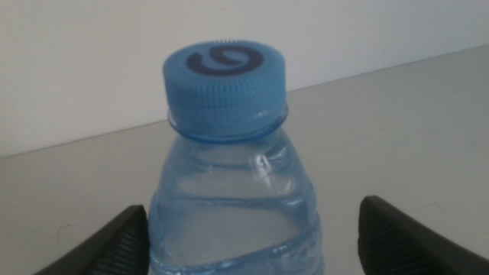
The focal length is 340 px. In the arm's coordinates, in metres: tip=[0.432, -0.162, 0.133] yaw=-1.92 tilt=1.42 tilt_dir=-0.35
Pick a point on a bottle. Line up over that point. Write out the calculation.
Bottle: at (234, 224)
Going straight down, the gripper lands: below the picture
Offset right in the picture ≈ -0.012 m
Offset up in the picture ≈ 0.100 m
Picture right, in the arm's axes = (cos(yaw), sin(yaw)) = (cos(-1.92), sin(-1.92)) = (-0.342, -0.940)
Picture up, in the arm's axes = (-sin(yaw), cos(yaw)) = (0.940, -0.342)
Move = offset right · picture right + offset up · picture up = -0.012 · (-0.342, -0.940) + 0.100 · (0.940, -0.342) = (0.098, -0.023) m
Goal = tip + move = (0.432, -0.162) + (0.098, -0.023) = (0.530, -0.185) m
Distance to move = √(0.098² + (-0.023)²) = 0.101 m
Lined up before the move (within 0.02 m)? 0.101 ≥ 0.02, so no
